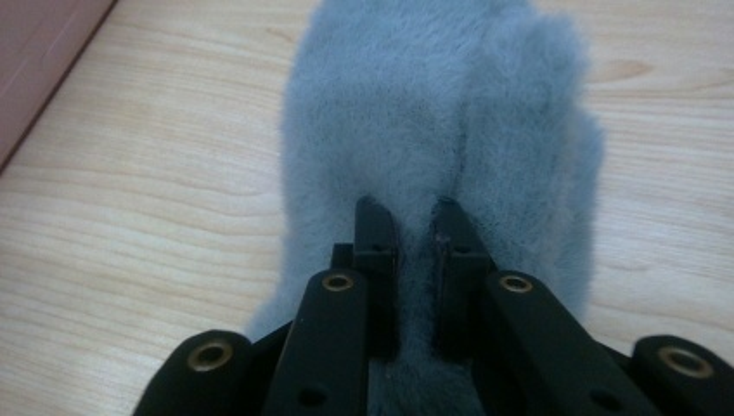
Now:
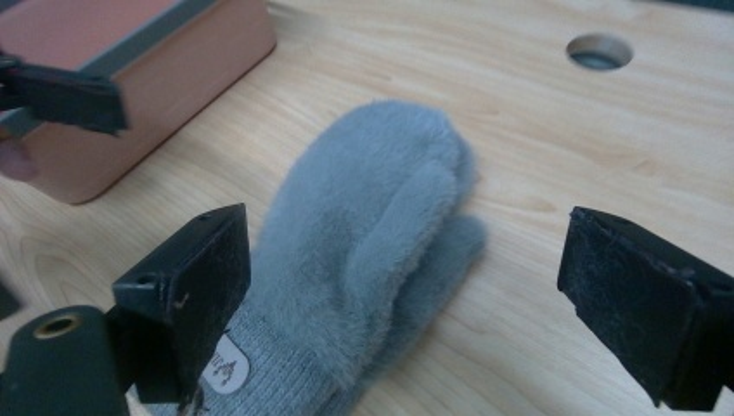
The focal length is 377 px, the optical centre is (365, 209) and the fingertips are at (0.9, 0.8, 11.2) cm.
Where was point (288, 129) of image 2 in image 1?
[215, 72]
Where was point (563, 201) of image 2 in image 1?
[656, 54]
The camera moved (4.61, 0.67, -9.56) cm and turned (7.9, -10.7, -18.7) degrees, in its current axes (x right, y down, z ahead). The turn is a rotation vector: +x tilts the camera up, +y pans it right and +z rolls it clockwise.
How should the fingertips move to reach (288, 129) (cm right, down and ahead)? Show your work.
In image 1: (215, 72)
Lens distortion: small
Corrected for the turn = (215, 72) rotated by (-7.9, 10.7, 18.7) degrees = (334, 106)
Parallax in x = 334 - 288 = 46 px
Pixels from centre = 334 - 365 = -31 px
Depth = (focal length * move right - pixels from centre * move ahead) / parallax = (377 * 4.61 - (-31) * (-9.56)) / 46 = (1737.97 - 296.36) / 46 = 1441.61 / 46 = 31.3 cm
Right of the camera = (x - centre x) * depth / focal length = (288 - 365) * 31.3 / 377 = -6.4 cm
Down from the camera = (y - centre y) * depth / focal length = (129 - 209) * 31.3 / 377 = -6.6 cm
Offset = (right, down, depth) - fingertips = (-6.4, -6.6, 31.3) - (0.9, 0.8, 11.2) = (-7.3, -7.4, 20.1) cm
If I closed now, would that point be between the fingertips? no
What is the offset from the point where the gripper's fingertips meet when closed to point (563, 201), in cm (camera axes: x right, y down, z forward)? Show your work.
In image 1: (656, 54)
Lens distortion: small
Corrected for the turn = (656, 54) rotated by (-7.9, 10.7, 18.7) degrees = (810, 215)
Parallax in x = 810 - 563 = 247 px
Pixels from centre = 810 - 365 = 445 px
Depth = (focal length * move right - pixels from centre * move ahead) / parallax = (377 * 4.61 - 445 * (-9.56)) / 247 = (1737.97 - (-4254.2)) / 247 = 5992.17 / 247 = 24.3 cm
Right of the camera = (x - centre x) * depth / focal length = (563 - 365) * 24.3 / 377 = 12.8 cm
Down from the camera = (y - centre y) * depth / focal length = (201 - 209) * 24.3 / 377 = -0.5 cm
Offset = (right, down, depth) - fingertips = (12.8, -0.5, 24.3) - (0.9, 0.8, 11.2) = (11.9, -1.3, 13.1) cm
If I closed now, would that point be between the fingertips? no
